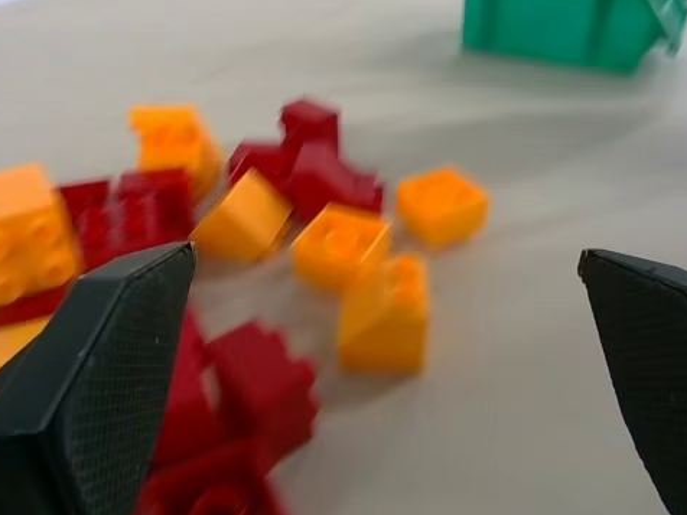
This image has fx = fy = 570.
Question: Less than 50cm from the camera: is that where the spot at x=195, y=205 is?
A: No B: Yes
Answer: B

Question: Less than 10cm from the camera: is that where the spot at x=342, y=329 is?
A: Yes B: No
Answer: B

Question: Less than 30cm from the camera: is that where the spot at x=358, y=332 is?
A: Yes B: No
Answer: A

